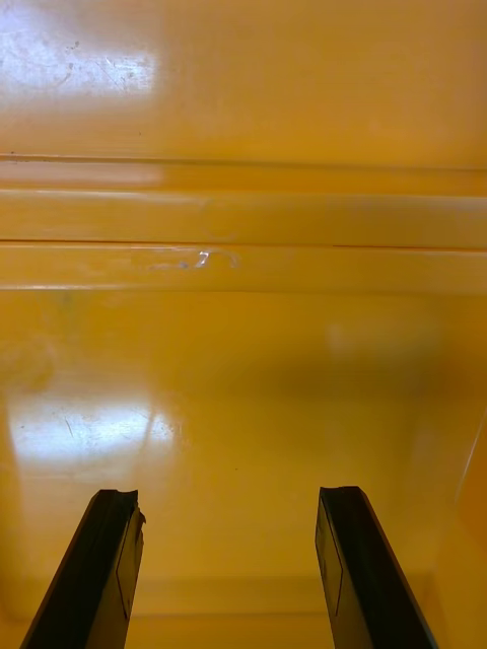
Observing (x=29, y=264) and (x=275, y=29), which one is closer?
(x=29, y=264)

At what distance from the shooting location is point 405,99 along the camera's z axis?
0.520 ft

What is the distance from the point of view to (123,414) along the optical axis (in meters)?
0.210

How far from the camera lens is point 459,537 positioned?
0.248 m

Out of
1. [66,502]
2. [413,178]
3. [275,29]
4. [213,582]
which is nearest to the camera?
[275,29]

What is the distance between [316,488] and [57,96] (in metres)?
0.237

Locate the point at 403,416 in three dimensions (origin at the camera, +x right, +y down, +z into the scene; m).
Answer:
(0.093, 0.056, 0.218)

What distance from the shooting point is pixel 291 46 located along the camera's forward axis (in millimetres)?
151

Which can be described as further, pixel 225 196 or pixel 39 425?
pixel 39 425

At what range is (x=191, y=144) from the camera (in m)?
0.163

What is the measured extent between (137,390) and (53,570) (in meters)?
0.154

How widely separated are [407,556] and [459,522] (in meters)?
0.043

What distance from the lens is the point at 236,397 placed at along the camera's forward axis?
209 millimetres

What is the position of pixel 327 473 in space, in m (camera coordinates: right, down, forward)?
(0.054, 0.092, 0.232)

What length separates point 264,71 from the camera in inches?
6.04

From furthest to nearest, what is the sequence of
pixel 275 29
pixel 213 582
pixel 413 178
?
pixel 213 582, pixel 413 178, pixel 275 29

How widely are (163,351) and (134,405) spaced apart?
0.036 meters

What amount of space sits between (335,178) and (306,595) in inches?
10.78

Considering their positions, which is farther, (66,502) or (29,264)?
(66,502)

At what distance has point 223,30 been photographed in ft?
0.485

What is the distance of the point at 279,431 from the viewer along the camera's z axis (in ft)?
0.717

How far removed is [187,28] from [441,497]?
28.0 centimetres

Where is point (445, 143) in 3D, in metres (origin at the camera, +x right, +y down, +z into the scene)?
(0.089, -0.072, 0.165)
